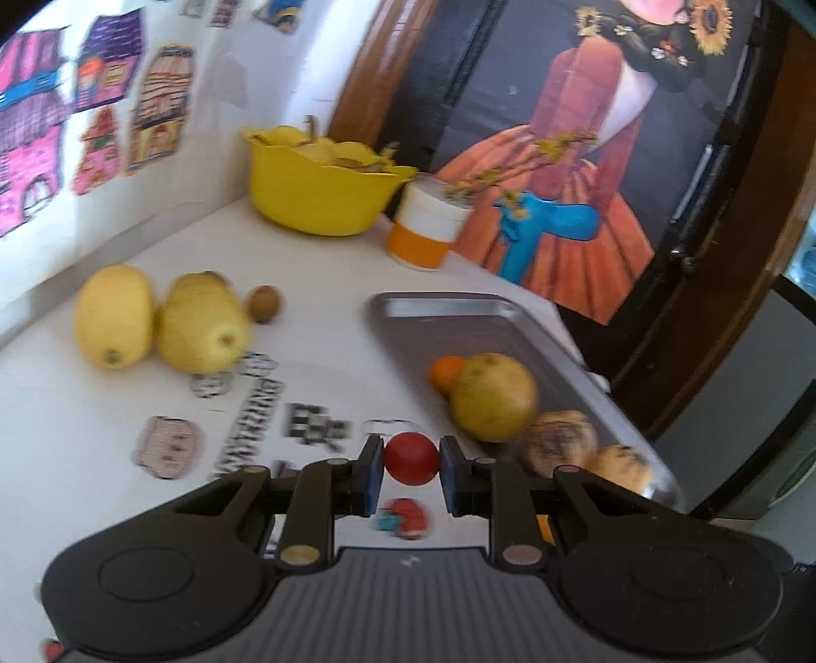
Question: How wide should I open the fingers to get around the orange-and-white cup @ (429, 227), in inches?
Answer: 3.1

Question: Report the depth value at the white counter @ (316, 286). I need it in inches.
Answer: 12.9

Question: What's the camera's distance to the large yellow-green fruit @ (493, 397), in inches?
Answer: 8.5

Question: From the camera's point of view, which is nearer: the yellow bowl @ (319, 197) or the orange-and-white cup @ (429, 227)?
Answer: yellow bowl

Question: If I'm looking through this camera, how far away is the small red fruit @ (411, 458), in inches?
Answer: 5.1

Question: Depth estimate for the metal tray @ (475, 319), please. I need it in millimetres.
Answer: 385

